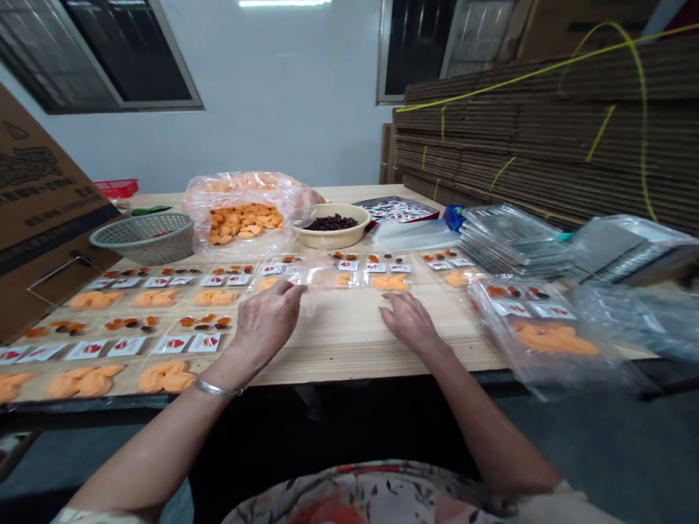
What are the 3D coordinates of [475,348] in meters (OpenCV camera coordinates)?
(0.212, 0.194, 0.379)

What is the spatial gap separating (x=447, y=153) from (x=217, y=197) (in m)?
0.79

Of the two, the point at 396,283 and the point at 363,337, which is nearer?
the point at 363,337

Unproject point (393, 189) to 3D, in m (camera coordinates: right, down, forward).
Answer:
(0.231, -0.507, 1.235)

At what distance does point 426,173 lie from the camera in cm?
95.9

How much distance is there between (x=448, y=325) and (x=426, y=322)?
5.03 inches

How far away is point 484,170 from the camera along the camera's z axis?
73.4cm

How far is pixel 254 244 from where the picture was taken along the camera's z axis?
691mm

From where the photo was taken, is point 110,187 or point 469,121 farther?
point 110,187

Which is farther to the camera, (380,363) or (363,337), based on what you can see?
(363,337)

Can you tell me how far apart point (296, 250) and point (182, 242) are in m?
0.30

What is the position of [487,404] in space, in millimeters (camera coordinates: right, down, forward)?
(161, 221, 260)

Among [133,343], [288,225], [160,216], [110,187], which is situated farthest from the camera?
[110,187]

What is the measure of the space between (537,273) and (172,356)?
0.70m

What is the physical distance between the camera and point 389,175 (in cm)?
190.4

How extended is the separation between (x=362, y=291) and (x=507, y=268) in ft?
1.05

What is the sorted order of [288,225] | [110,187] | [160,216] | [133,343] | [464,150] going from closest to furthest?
[133,343], [288,225], [160,216], [464,150], [110,187]

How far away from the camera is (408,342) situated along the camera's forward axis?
310 mm

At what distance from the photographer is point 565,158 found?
0.54 m

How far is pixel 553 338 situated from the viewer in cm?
31.4

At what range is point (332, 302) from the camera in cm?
48.1

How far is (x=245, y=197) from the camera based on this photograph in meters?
0.66

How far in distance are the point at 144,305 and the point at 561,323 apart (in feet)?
2.52
